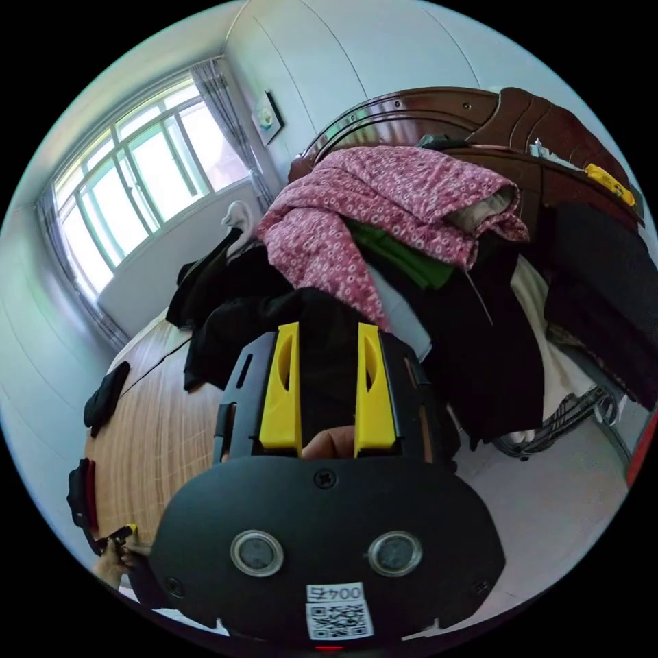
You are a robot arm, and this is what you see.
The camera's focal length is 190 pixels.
> Depth to the point at (387,465), please.
4.8 cm
> please estimate depth for the point at (400,441)
6.0 cm
> What's the range from the camera to the point at (168,297)?
190.4 cm
> If I drew a straight line from the point at (400,441) to the point at (371,432), how long would it be?
1.1 cm
> Which of these is closer to the viewer: the point at (371,432) or the point at (174,236)?
The point at (371,432)
> The point at (397,434) and the point at (387,465): distance?
1.6 cm
